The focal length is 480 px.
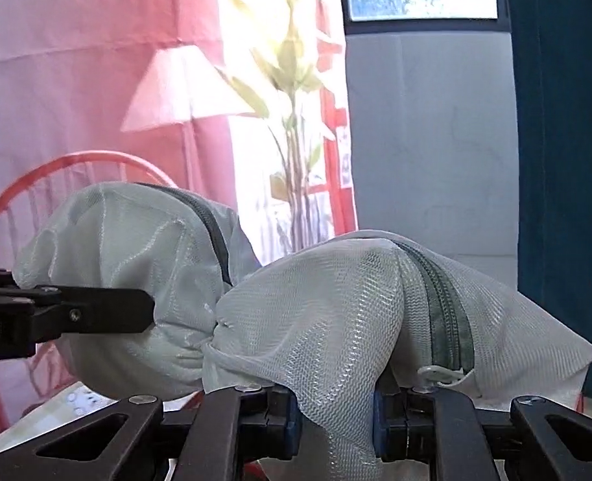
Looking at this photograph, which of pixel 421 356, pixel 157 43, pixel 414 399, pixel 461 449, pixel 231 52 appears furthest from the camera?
pixel 231 52

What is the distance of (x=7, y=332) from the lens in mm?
128

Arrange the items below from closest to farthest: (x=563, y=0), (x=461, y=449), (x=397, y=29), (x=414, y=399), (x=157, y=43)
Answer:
1. (x=461, y=449)
2. (x=414, y=399)
3. (x=563, y=0)
4. (x=157, y=43)
5. (x=397, y=29)

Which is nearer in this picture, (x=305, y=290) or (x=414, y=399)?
(x=414, y=399)

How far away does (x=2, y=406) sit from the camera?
0.551m

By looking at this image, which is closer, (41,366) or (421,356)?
(421,356)

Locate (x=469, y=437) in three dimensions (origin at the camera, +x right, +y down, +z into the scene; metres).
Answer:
(0.029, 0.033, 0.073)

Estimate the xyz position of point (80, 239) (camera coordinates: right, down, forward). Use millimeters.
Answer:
(-90, -1, 187)

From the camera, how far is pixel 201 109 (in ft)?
2.541

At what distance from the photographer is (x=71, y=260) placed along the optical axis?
0.185 m

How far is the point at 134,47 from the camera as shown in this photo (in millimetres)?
646

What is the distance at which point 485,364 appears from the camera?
123 millimetres

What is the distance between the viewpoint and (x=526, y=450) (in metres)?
0.073

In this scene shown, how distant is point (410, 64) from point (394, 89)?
0.424 ft

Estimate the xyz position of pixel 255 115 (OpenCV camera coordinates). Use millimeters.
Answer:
(-77, -232, 882)

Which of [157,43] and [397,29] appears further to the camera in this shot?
[397,29]

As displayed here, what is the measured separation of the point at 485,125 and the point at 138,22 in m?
1.639

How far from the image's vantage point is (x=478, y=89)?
1861mm

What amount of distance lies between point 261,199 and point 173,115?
0.877 feet

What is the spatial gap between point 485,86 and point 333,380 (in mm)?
2017

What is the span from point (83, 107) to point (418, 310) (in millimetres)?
611

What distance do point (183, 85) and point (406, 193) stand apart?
5.075ft

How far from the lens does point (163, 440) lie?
83mm
